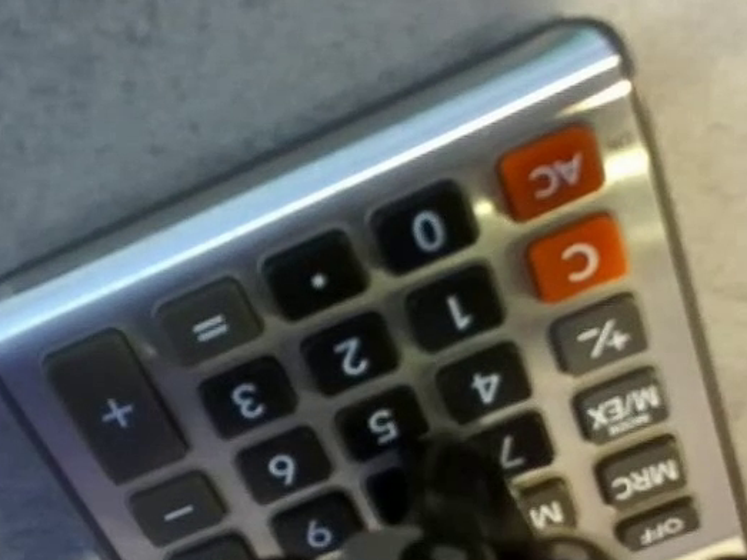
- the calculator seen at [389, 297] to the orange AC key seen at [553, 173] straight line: 3 centimetres.
